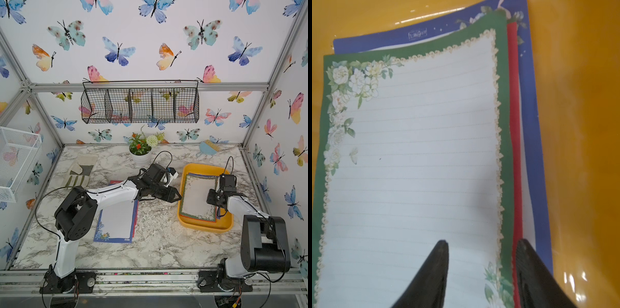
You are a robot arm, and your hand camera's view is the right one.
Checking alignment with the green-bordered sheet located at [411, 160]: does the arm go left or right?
left
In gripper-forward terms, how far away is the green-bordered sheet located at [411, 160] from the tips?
55 mm
